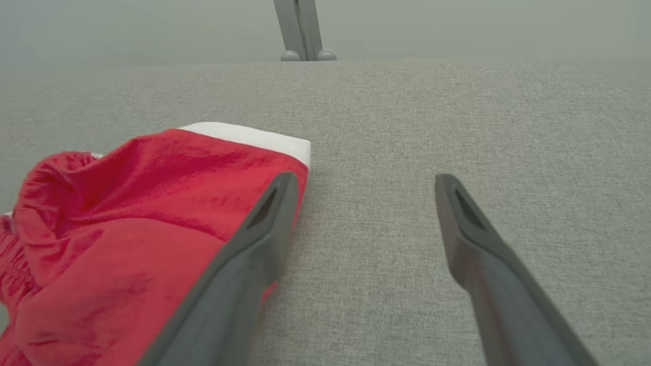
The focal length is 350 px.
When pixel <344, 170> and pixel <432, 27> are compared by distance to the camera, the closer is pixel <344, 170>.
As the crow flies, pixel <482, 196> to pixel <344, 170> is 9.5 cm.
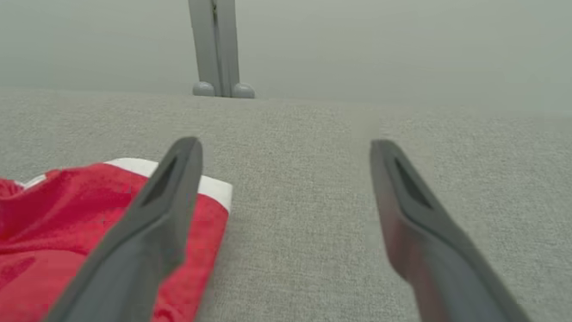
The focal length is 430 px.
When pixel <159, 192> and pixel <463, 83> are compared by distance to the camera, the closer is pixel <159, 192>.
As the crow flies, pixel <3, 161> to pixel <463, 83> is 66.4 cm.
